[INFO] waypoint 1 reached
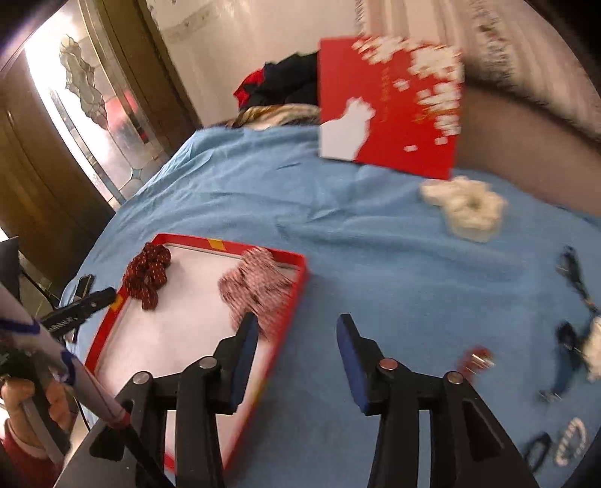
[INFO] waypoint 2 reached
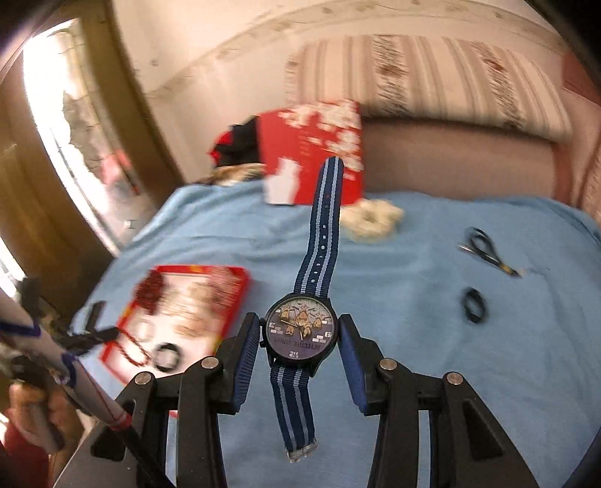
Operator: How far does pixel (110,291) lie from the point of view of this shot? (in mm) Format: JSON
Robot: {"answer_mm": 498}
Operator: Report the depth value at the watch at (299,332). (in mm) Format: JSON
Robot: {"answer_mm": 107}
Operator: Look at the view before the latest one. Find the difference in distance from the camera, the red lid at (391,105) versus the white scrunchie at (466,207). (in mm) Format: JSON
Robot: {"answer_mm": 50}
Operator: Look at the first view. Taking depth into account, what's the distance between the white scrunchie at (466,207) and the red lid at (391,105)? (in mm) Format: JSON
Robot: {"answer_mm": 191}
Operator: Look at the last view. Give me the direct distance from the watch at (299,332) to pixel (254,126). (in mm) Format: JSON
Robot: {"answer_mm": 808}
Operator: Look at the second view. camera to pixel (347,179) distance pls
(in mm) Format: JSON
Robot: {"answer_mm": 456}
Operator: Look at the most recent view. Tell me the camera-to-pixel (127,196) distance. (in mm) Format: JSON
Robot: {"answer_mm": 889}
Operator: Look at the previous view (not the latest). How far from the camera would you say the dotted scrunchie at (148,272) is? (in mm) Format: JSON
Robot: {"answer_mm": 267}
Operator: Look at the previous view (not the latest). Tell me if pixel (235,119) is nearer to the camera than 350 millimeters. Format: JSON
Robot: {"answer": false}
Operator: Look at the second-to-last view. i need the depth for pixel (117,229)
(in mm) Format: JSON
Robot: {"answer_mm": 434}
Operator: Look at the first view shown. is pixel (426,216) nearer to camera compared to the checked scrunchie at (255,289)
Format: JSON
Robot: {"answer": false}
